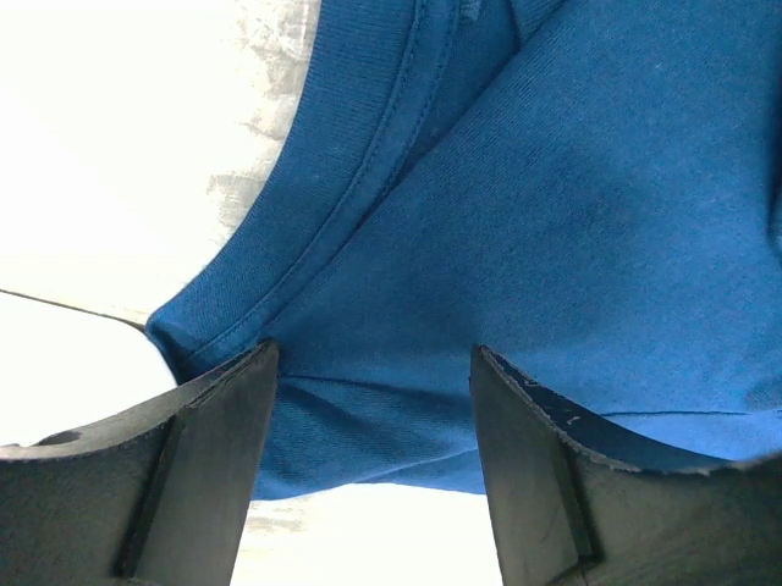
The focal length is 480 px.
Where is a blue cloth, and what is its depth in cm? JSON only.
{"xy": [535, 180], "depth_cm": 12.0}
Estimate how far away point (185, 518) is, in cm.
8.7
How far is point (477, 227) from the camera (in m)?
0.127
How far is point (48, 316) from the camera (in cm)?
13.6
